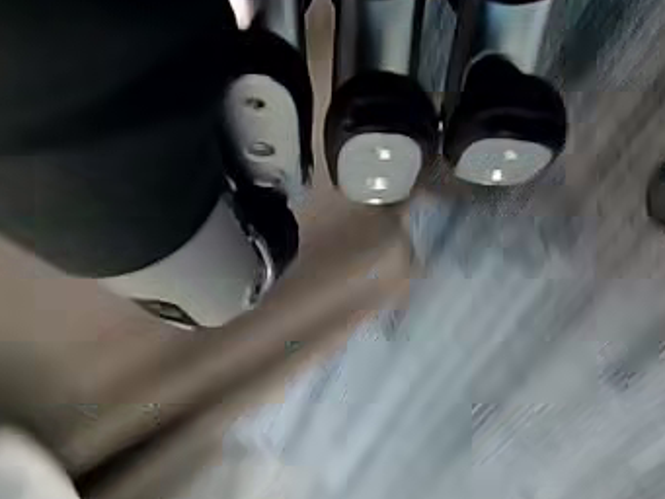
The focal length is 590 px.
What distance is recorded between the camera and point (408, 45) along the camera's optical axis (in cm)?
10.5

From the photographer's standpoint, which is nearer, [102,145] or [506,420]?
[102,145]

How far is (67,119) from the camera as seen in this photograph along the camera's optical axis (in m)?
0.086

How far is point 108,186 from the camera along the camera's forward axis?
0.309ft

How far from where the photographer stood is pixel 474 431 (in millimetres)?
798

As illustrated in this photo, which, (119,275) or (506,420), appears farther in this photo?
(506,420)

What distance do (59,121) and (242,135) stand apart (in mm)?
27

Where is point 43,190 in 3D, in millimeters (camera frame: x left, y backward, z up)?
(44, -90, 9)

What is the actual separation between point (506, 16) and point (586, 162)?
51.2cm

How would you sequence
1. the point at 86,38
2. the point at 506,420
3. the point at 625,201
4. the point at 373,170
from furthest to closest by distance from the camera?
the point at 506,420 > the point at 625,201 > the point at 373,170 > the point at 86,38

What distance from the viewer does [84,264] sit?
0.324 ft

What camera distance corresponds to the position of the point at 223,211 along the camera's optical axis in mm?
97

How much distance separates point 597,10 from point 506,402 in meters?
0.470

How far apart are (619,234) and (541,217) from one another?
0.075 m

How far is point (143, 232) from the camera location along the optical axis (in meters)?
0.097

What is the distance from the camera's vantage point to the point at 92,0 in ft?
0.259

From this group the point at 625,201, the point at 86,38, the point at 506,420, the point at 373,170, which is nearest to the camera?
the point at 86,38

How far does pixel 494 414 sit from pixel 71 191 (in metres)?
0.758

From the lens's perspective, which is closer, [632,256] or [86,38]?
[86,38]

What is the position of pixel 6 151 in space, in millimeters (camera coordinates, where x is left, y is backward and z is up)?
(47, -85, 14)

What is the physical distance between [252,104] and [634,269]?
581 mm

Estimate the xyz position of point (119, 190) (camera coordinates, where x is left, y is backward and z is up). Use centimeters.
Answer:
(3.4, -9.5, 1.0)

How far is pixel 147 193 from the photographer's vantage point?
0.097m
